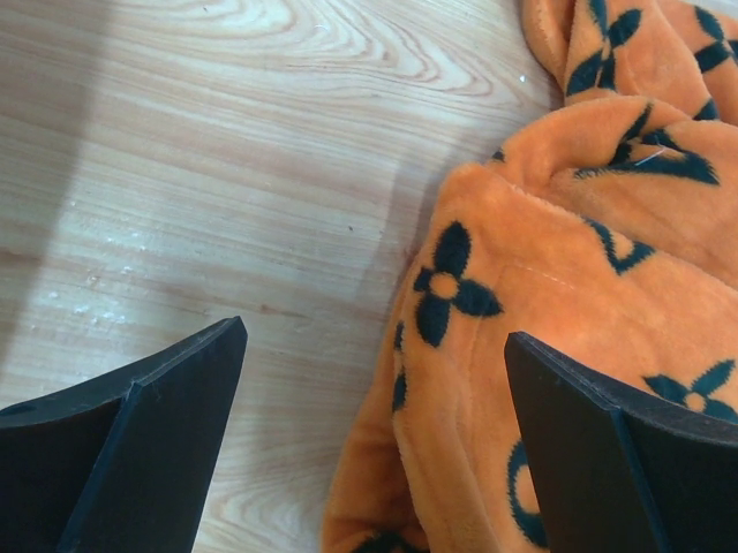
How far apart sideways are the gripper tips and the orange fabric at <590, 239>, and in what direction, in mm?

right 85 millimetres

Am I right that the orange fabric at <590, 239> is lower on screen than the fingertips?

no

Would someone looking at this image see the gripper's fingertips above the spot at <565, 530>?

yes

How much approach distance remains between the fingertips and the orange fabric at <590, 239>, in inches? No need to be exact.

roughly 2 inches

